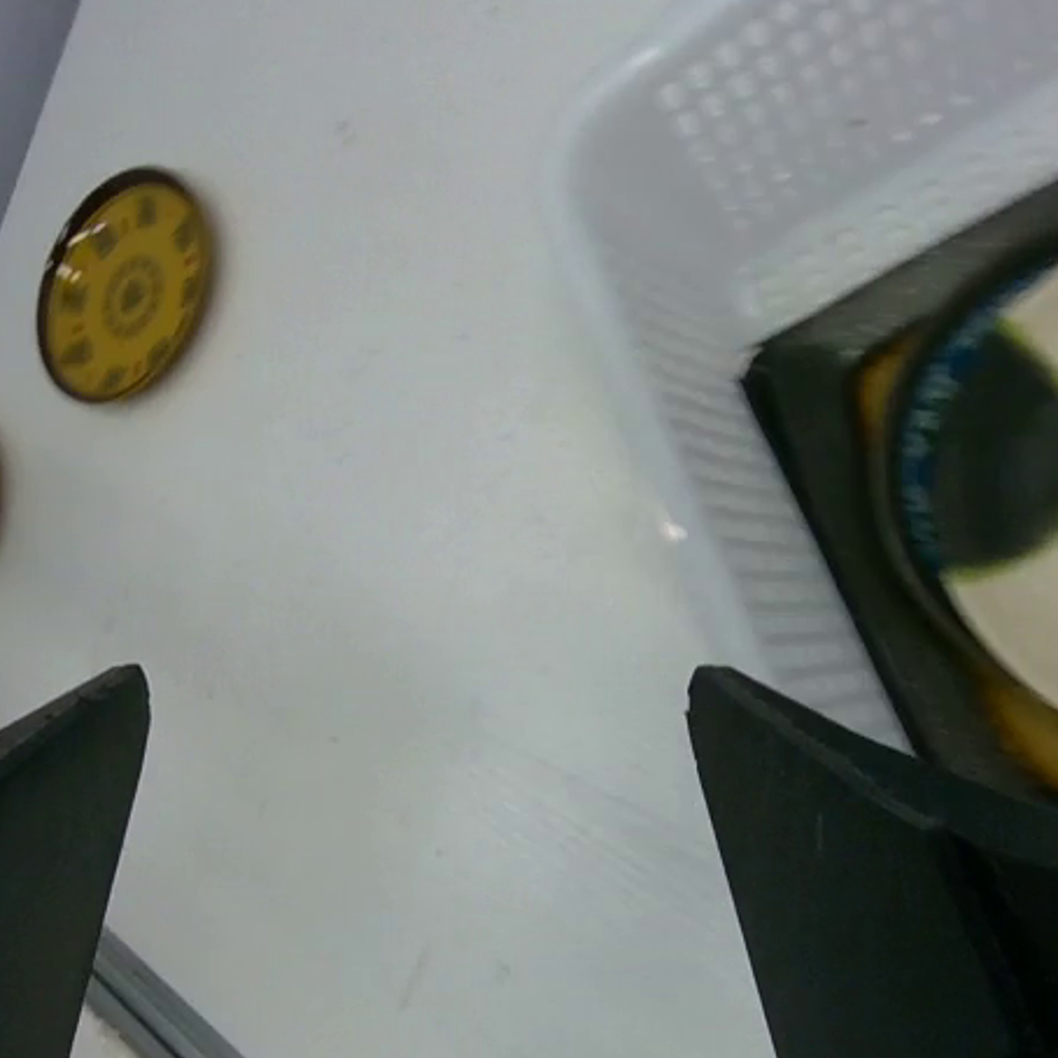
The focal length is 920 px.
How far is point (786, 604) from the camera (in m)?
0.278
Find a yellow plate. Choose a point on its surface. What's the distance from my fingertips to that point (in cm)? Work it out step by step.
Where the fingertips would meet: at (416, 691), depth ≈ 14.9 cm
Yellow plate: at (124, 290), depth ≈ 57.2 cm
Ahead = object depth - fingertip depth = 57.2 - 14.9 = 42.3 cm
Right of the fingertips ≈ -18.8 cm
Down from the fingertips ≈ -18.4 cm
Total distance = √(ahead² + right² + down²) = √(42.3² + (-18.8)² + (-18.4)²) = 49.8 cm
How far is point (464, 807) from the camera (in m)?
0.403
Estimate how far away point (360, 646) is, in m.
0.444
